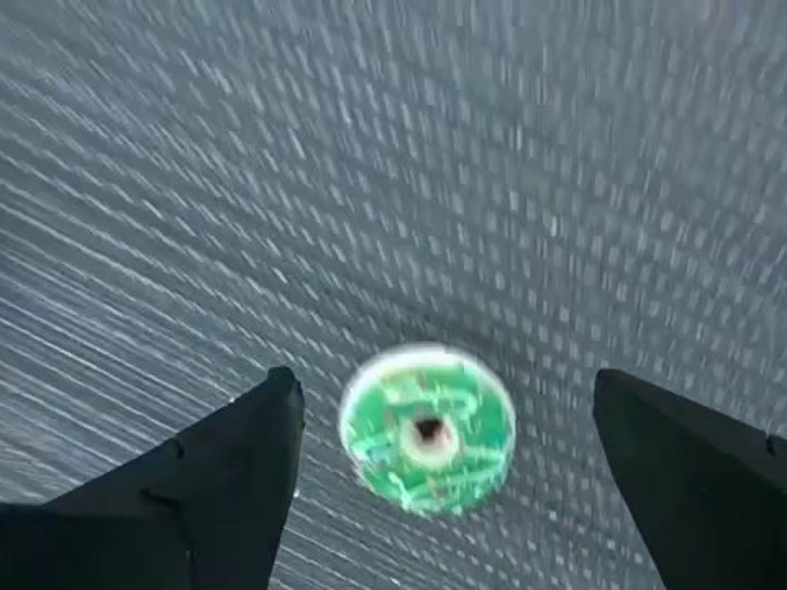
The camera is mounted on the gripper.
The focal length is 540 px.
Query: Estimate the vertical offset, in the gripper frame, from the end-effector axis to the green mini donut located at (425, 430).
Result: 3.1 centimetres down
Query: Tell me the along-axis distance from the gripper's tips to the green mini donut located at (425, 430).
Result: 3.1 centimetres
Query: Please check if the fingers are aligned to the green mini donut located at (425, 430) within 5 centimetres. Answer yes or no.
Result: yes
